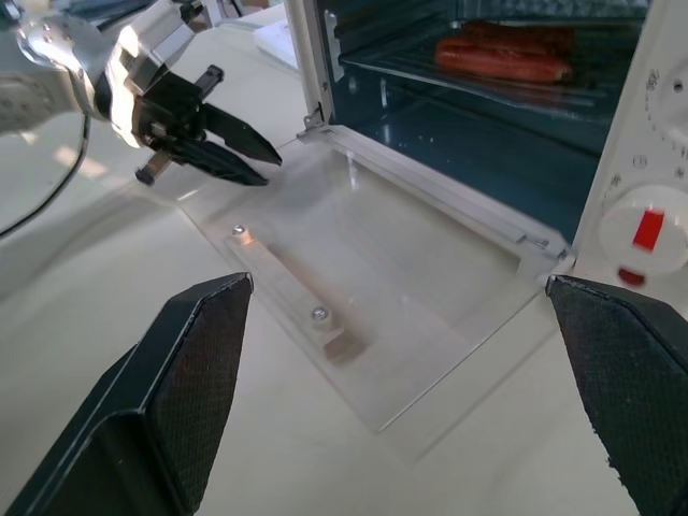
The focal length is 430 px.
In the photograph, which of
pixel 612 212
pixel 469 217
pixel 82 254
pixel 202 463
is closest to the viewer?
pixel 202 463

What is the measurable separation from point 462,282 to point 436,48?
224 mm

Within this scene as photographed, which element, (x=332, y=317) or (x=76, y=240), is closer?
(x=332, y=317)

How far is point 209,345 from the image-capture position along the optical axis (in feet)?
0.25

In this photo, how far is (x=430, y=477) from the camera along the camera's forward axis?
0.639 ft

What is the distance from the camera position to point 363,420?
0.721 ft

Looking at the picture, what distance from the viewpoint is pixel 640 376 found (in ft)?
0.23

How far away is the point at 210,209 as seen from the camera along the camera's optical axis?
1.215 feet

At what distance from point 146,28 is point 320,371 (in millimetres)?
247

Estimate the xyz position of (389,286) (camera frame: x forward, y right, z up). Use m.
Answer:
(0.282, 0.034, -0.019)

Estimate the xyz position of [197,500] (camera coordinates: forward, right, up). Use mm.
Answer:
(70, -24, -41)

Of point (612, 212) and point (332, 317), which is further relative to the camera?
point (332, 317)

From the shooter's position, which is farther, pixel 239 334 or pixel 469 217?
pixel 469 217

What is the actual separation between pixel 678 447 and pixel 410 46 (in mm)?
392

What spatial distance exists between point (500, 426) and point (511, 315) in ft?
0.23

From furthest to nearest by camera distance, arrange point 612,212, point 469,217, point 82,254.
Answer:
point 82,254, point 469,217, point 612,212

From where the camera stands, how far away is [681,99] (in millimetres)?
153

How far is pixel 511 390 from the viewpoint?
0.714 feet

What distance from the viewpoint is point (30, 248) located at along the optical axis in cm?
37.2

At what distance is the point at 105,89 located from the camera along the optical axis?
1.061 feet

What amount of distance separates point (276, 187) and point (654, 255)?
0.28 m

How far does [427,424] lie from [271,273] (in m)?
0.15

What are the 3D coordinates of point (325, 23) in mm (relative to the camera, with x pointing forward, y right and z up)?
(346, -11, 193)
